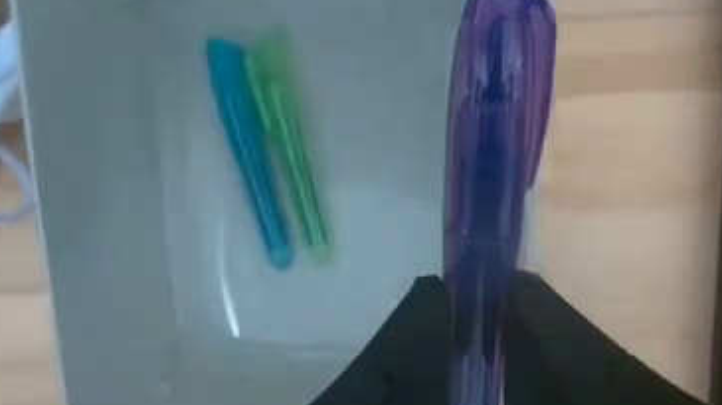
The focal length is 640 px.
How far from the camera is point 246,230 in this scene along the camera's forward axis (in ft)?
0.850

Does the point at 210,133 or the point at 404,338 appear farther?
the point at 210,133

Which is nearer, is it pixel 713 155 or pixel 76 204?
pixel 76 204

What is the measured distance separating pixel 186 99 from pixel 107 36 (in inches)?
1.61

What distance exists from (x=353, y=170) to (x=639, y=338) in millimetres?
142

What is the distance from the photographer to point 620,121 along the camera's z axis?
0.248m

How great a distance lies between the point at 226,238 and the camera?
26.0 centimetres

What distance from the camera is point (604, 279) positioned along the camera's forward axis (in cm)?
26.2

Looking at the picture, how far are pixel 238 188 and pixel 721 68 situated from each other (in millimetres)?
197

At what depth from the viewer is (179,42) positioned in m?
0.243

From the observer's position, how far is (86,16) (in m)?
0.198

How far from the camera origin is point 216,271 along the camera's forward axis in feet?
0.862

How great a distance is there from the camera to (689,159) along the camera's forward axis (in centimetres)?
25.1

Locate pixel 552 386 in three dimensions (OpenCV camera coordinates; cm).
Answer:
(2.1, 2.0, 6.9)

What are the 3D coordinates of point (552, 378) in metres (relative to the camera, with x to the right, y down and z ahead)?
(0.021, 0.019, 0.069)

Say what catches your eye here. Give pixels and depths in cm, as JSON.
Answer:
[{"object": "grey tray", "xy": [99, 72], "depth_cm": 20.9}, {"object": "green marker", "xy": [291, 139], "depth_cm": 24.7}, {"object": "teal marker", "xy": [250, 153], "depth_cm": 24.6}, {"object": "purple marker", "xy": [493, 131], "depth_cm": 9.4}]

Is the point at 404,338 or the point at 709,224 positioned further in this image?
the point at 709,224

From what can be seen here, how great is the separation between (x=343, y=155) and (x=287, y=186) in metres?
0.025
